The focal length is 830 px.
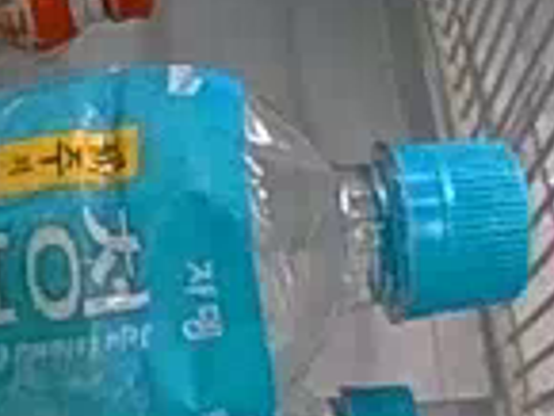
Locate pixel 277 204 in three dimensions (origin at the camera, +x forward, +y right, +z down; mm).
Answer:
(131, 0, 0)

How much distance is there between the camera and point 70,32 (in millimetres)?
323

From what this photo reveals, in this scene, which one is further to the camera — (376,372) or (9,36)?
(376,372)

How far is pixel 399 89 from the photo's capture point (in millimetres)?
474

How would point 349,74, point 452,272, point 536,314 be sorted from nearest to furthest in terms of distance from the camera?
point 452,272 → point 536,314 → point 349,74

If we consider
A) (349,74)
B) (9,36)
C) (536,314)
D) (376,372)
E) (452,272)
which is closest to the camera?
(452,272)

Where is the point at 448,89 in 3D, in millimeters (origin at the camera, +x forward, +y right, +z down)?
(454, 88, -61)

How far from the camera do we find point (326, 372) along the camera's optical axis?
0.401 m

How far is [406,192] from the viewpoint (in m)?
0.140

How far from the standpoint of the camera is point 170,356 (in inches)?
4.84

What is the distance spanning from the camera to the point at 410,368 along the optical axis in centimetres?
40.1

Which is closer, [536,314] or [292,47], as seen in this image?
[536,314]

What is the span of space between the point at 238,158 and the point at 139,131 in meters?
0.016

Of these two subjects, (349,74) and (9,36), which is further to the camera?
(349,74)

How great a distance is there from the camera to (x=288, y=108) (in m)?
0.471

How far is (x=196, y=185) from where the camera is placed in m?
0.123

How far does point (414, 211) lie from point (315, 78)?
345 millimetres

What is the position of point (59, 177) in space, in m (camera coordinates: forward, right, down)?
(0.121, -0.033, -0.005)

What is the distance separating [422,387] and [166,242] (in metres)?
0.301

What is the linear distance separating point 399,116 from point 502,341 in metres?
0.141

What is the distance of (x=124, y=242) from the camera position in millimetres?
121

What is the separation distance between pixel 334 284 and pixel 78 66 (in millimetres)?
372

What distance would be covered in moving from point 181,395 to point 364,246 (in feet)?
0.134
